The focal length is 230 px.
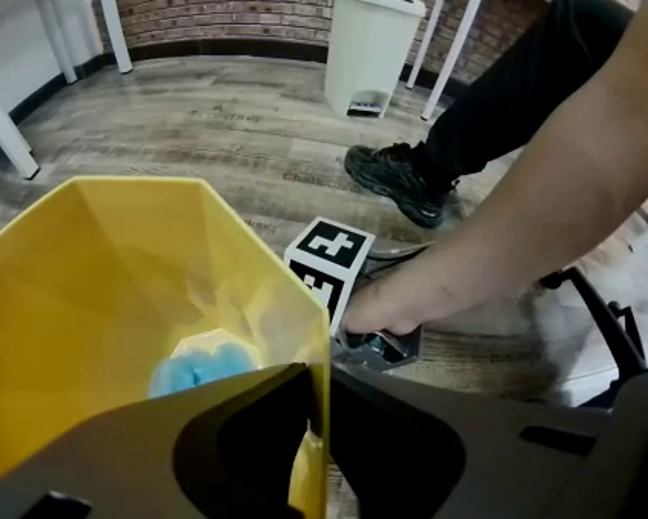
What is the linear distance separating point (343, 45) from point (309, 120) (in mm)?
260

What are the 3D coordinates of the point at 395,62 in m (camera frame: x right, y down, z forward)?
(0.223, -0.589, 0.553)

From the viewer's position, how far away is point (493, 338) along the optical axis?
409 millimetres

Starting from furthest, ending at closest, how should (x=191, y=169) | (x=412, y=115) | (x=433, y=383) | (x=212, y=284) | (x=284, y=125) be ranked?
(x=412, y=115), (x=284, y=125), (x=191, y=169), (x=433, y=383), (x=212, y=284)

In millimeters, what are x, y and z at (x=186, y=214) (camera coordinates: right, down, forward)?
(-84, -28, 126)

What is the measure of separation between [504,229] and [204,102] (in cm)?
91.8

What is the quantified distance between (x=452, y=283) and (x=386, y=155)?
0.457 metres

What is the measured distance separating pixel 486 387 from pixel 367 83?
2.769ft

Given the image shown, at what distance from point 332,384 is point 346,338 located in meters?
0.125

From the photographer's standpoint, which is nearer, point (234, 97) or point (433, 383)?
point (433, 383)

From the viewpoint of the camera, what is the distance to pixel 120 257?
12.5 centimetres

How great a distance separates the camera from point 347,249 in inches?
7.96

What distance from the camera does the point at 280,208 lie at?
18.55 inches

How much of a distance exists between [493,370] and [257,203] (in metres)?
0.589

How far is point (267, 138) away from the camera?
585 mm

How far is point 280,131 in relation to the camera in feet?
2.007

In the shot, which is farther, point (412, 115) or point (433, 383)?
point (412, 115)

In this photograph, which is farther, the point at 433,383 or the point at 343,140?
the point at 343,140

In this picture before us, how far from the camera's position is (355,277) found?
179 mm

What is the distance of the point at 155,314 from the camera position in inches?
5.88

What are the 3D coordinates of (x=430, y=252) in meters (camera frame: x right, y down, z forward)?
(0.089, -0.006, 0.185)

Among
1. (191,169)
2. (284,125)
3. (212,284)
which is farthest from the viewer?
(284,125)

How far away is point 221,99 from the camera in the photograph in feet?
2.212
